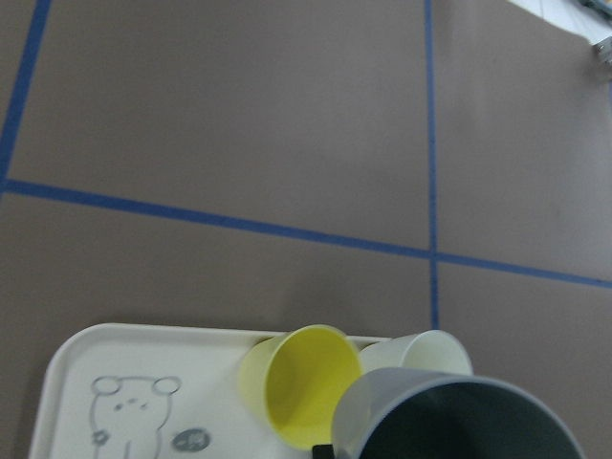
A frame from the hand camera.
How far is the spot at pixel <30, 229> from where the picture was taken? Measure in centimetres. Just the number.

30.2

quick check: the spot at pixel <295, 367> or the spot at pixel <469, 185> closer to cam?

spot at pixel <295, 367>

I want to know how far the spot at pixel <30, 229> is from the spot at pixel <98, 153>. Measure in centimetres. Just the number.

7.2

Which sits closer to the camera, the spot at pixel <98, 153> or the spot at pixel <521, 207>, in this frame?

spot at pixel <98, 153>

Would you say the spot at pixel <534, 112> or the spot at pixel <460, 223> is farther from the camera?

spot at pixel <534, 112>

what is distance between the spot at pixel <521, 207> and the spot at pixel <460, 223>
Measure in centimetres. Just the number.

10.0

